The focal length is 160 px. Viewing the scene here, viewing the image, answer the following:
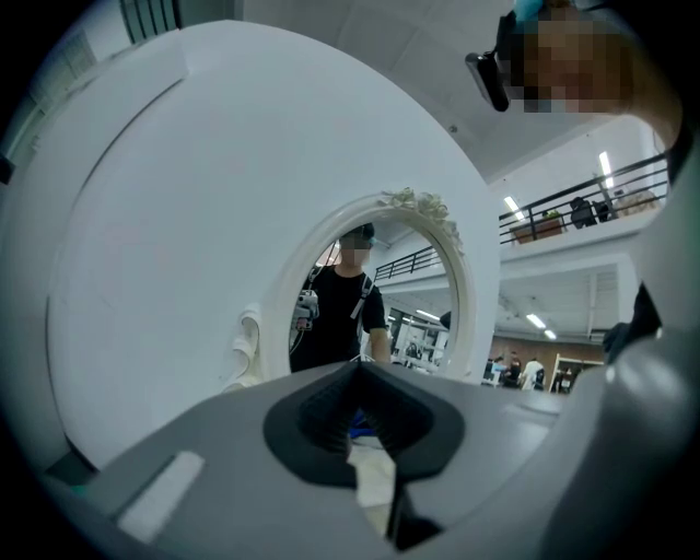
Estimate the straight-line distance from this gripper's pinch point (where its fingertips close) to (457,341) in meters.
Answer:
0.454

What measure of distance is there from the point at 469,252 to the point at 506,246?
296.3cm

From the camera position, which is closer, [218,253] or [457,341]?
[218,253]

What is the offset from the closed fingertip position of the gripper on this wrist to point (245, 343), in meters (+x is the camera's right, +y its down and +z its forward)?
(-0.203, 0.062, 0.140)

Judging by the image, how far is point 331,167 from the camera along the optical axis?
352 mm

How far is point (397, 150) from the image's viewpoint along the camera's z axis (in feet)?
1.456

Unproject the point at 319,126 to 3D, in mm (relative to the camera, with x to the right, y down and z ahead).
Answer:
(-103, -441, 370)

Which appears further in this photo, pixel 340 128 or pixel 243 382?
pixel 340 128

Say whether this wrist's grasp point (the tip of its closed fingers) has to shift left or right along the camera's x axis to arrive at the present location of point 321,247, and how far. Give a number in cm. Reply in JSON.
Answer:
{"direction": "left", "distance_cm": 7.4}

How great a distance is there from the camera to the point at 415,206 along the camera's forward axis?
0.387 metres

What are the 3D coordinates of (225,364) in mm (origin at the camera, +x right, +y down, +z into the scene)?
(-244, 162, 243)

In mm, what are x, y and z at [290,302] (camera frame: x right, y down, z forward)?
(-118, 43, 285)

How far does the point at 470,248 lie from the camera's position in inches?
20.09

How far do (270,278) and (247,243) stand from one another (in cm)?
8.5

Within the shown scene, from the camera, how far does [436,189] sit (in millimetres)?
480

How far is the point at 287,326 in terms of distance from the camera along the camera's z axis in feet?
0.923

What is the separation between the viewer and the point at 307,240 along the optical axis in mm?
298

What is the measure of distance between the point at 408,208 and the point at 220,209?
1.418ft

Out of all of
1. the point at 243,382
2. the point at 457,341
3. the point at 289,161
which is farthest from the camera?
the point at 457,341

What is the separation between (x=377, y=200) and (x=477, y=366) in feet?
2.101

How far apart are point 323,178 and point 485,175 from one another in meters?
4.546

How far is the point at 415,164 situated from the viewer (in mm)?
460

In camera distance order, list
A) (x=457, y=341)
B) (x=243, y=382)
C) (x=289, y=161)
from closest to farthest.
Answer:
(x=243, y=382)
(x=289, y=161)
(x=457, y=341)

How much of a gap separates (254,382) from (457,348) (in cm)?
51.6

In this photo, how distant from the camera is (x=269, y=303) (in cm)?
27.3

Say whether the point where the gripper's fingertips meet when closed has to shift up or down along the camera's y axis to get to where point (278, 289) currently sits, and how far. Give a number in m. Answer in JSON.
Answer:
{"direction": "up", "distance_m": 0.035}

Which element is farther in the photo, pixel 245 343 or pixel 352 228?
pixel 352 228
